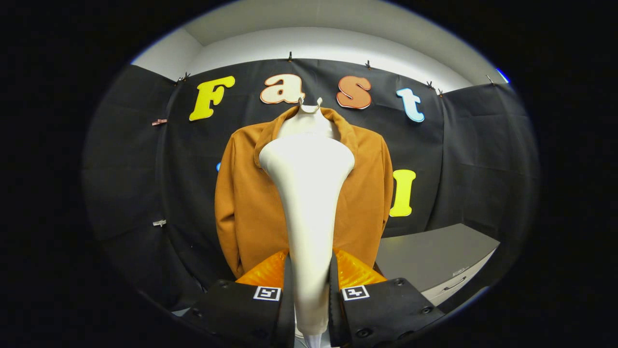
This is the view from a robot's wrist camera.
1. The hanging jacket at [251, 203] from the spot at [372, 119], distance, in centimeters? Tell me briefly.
About 78cm apart.
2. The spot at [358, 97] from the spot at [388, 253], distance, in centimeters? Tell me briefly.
About 87cm apart.
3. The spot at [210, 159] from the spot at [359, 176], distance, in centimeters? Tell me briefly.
About 71cm apart.
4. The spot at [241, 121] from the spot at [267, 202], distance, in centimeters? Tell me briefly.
About 60cm apart.
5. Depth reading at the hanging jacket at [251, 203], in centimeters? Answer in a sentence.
The camera is 34cm from the hanging jacket at [251, 203].
